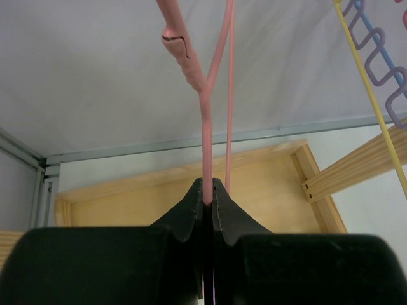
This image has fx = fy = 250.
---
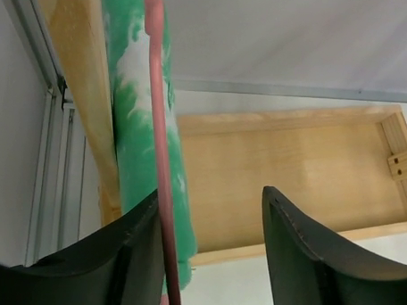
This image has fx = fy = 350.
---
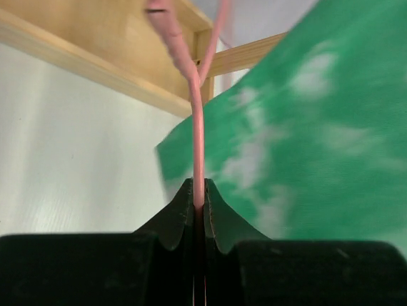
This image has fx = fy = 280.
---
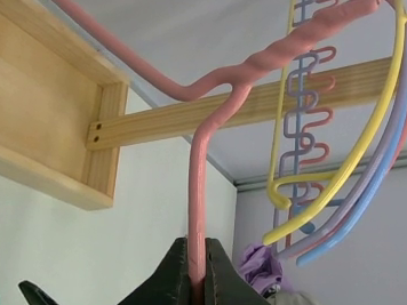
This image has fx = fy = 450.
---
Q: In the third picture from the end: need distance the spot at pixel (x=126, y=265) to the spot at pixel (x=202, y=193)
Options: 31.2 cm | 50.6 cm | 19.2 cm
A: 50.6 cm
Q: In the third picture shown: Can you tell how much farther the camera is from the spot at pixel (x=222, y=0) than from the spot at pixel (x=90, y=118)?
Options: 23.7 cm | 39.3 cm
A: 23.7 cm
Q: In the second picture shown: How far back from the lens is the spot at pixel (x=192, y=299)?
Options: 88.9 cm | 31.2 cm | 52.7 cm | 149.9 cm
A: 52.7 cm
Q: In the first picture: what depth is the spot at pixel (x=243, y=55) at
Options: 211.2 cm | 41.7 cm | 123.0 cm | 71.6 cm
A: 41.7 cm
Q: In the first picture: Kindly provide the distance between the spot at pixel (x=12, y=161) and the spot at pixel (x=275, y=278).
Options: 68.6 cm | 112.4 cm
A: 68.6 cm
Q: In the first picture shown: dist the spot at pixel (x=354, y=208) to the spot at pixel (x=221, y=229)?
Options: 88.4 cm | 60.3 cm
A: 60.3 cm
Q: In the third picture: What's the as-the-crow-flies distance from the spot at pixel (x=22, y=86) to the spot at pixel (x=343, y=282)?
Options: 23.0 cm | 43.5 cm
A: 43.5 cm
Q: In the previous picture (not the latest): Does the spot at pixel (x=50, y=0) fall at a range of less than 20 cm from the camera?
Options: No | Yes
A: No
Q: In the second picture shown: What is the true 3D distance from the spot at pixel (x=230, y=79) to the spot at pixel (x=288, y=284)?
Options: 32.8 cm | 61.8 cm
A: 61.8 cm
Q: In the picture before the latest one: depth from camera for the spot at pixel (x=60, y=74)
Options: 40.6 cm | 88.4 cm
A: 40.6 cm
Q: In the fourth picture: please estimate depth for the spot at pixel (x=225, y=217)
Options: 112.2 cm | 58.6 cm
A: 112.2 cm
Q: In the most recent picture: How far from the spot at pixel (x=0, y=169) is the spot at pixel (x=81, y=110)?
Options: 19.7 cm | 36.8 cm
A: 19.7 cm
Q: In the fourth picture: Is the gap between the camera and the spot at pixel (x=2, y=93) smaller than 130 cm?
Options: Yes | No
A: Yes
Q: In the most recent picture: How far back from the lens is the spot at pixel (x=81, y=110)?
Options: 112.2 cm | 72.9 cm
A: 72.9 cm
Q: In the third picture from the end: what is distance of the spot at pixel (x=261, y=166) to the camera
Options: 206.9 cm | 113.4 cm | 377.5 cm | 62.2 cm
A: 62.2 cm
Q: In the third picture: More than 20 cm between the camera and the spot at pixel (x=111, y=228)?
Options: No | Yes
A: Yes
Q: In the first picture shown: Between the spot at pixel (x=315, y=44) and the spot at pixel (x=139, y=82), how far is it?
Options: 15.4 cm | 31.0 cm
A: 31.0 cm
